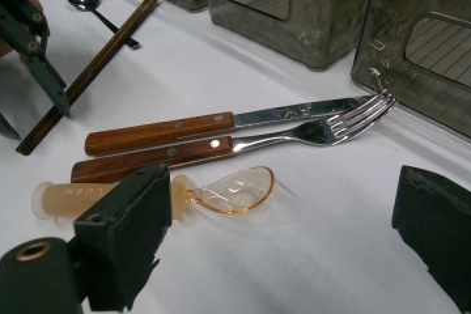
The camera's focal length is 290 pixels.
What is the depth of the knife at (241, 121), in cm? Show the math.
Actual span ≈ 18.7 cm
Opposite edges: (86, 145), (366, 102)
Span in pixels = √((366 − 86)² + (145 − 102)²) = 283 px
Depth = focal length × actual span / span in pixels = 290 × 18.7 / 283 = 19.2 cm
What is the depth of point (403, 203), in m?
0.091
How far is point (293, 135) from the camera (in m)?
0.181
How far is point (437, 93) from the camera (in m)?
0.172
